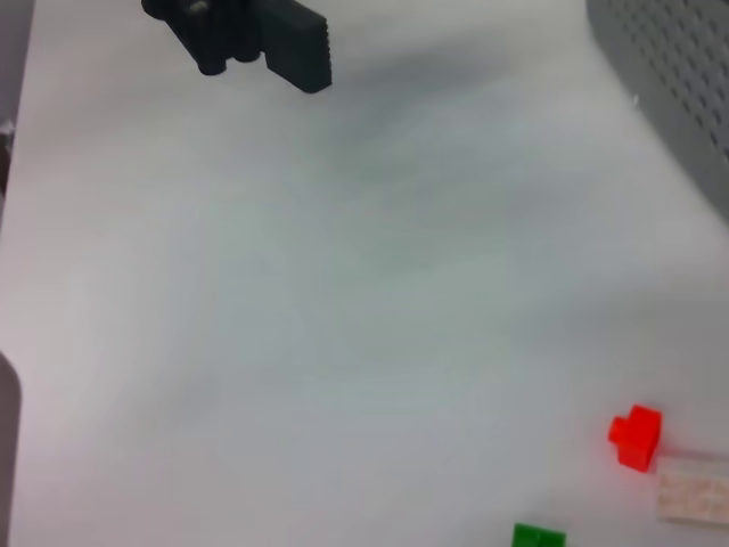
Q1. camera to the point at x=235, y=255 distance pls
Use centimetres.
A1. 35.1 centimetres

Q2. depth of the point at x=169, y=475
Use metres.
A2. 0.282 metres

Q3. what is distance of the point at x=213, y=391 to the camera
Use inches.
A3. 11.9 inches

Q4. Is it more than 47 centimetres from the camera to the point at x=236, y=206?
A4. no

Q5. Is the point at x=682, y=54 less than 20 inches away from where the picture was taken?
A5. yes

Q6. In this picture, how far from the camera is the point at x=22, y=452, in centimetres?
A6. 30.7 centimetres

